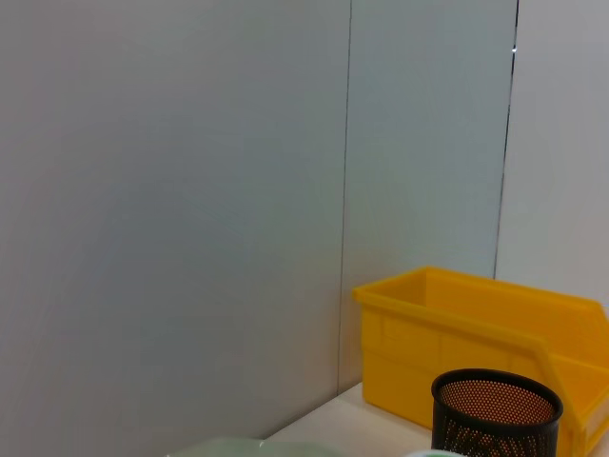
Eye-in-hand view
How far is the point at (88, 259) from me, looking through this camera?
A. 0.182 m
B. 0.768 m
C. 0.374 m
C
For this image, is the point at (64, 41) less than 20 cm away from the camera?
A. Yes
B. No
B
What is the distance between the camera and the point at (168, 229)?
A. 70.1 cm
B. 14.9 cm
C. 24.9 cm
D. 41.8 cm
D
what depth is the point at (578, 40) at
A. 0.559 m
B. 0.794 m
B
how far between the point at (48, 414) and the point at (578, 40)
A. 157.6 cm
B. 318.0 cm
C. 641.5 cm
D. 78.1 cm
D
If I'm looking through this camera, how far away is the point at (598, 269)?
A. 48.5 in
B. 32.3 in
B
